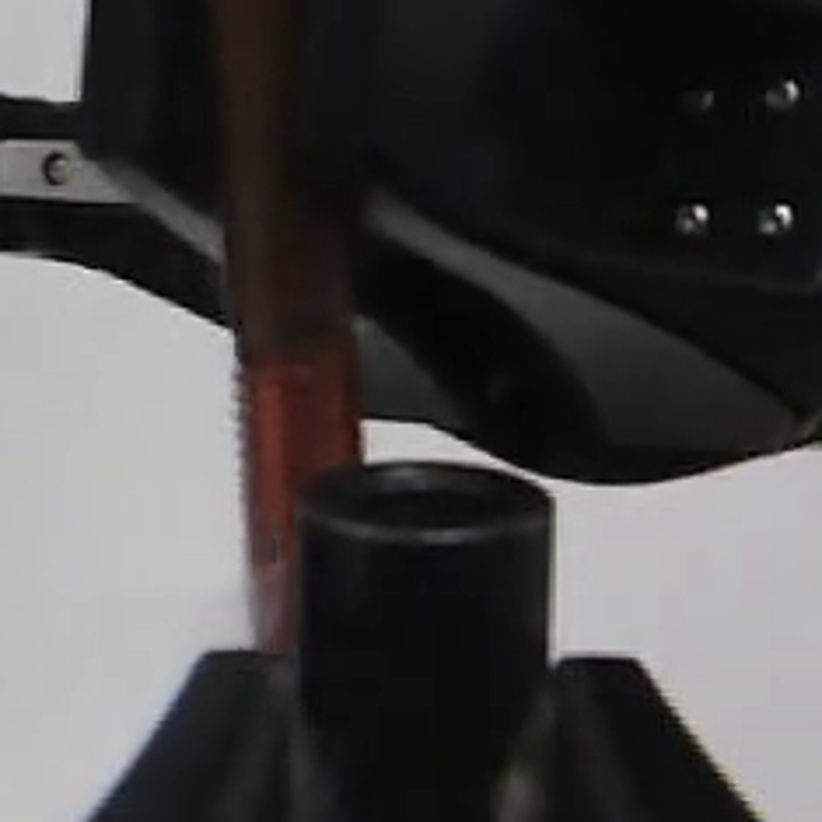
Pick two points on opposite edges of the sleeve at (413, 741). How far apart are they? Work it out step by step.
Real span ≈ 1.4 cm
Opposite edges: (302, 741), (533, 741)
Apparent span = 533 − 302 = 231 px
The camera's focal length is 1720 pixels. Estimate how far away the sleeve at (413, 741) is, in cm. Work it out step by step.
Depth = focal length × real span / apparent span = 1720 × 1.4 / 231 = 10.4 cm
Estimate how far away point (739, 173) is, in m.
0.16
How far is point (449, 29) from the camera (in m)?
0.12
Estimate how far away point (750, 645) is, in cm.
68.9
